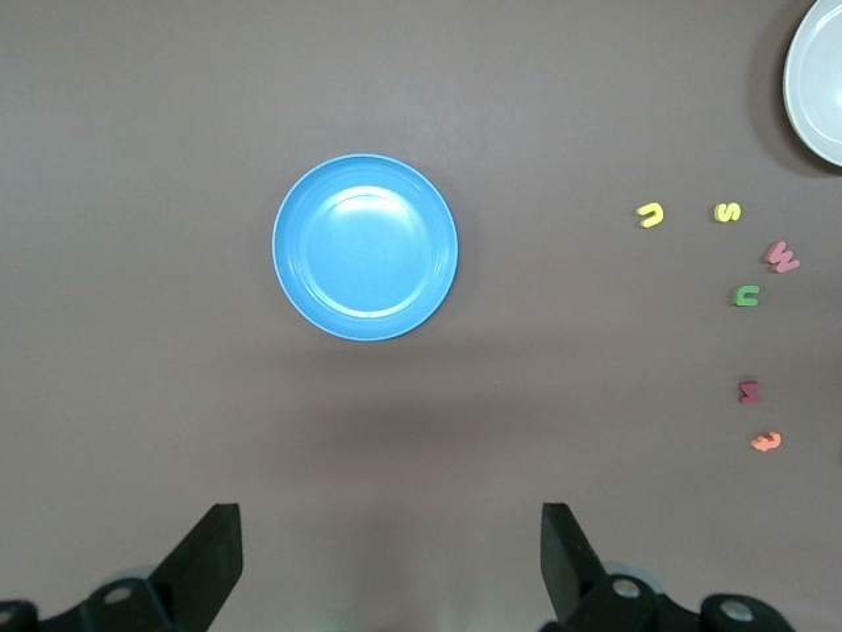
Does the TCP fall short of the round mid-blue plate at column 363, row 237 after 80 centimetres along its heading? Write 1 for yes and 0 for no. 0
In the camera's picture, would you move the gripper up or down to point at the round mid-blue plate? up
Relative to my gripper, is the round mid-blue plate on the left or the right? left
